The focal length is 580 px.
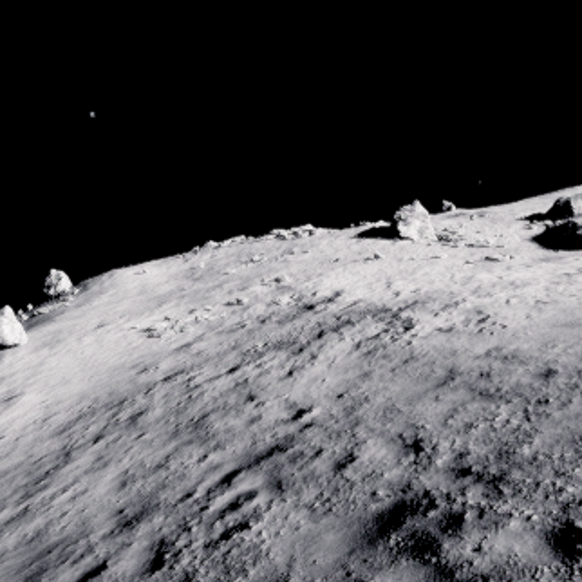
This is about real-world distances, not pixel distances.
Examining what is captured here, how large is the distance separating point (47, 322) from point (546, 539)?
43.2 meters

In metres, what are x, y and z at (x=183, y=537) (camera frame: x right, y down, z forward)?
(-1.53, 3.52, 7.77)

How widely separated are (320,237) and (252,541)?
50786mm

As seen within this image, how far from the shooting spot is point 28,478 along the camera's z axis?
517 inches

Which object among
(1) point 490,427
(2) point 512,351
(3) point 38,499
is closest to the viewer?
(1) point 490,427

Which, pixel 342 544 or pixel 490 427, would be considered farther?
pixel 490 427

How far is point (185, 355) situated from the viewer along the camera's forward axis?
2392 cm

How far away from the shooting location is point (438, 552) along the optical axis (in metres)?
5.66

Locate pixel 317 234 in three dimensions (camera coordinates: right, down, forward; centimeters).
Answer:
(222, -534, 5914)

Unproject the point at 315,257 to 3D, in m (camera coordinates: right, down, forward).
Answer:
(1.70, -2.49, 48.47)

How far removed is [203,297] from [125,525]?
30607 millimetres

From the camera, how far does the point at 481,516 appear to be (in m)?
6.19

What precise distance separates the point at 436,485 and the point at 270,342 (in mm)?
14476

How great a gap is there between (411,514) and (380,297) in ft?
72.0

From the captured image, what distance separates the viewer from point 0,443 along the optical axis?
17.0 m

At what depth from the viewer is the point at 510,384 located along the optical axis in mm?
10713

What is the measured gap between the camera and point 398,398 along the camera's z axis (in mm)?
11687

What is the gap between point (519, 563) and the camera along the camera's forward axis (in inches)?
201

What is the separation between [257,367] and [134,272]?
42.5 meters

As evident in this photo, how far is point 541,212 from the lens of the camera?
60.7 m

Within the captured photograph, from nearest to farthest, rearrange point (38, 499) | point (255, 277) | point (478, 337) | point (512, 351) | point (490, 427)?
point (490, 427) → point (38, 499) → point (512, 351) → point (478, 337) → point (255, 277)

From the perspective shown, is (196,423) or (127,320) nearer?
(196,423)

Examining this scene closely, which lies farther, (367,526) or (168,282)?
(168,282)
